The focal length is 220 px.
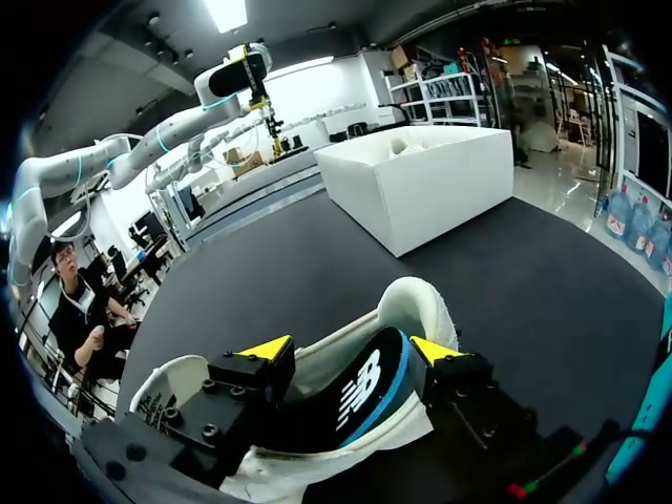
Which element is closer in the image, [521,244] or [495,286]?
[495,286]

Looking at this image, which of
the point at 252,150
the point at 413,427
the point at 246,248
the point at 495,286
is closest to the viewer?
the point at 413,427

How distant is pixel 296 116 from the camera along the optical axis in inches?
143.99

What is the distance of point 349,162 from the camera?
0.31 m

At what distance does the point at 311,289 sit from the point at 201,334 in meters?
0.22

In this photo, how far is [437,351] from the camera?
0.276ft

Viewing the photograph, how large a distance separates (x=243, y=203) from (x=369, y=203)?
95.9cm

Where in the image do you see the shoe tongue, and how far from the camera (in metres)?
[362, 392], 0.097 metres

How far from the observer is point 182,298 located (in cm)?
42.8

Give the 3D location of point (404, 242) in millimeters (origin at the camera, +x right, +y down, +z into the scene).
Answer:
(76, -23, 309)

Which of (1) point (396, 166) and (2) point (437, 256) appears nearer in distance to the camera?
(1) point (396, 166)

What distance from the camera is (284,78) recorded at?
3183 millimetres

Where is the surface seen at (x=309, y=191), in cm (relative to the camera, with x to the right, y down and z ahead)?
(-15.1, -23.7, 74.9)

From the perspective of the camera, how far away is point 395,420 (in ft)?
0.25

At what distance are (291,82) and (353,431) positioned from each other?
4.97 m

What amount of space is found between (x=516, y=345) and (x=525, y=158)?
150.50 inches

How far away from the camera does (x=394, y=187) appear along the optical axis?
258 mm

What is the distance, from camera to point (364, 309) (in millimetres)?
261
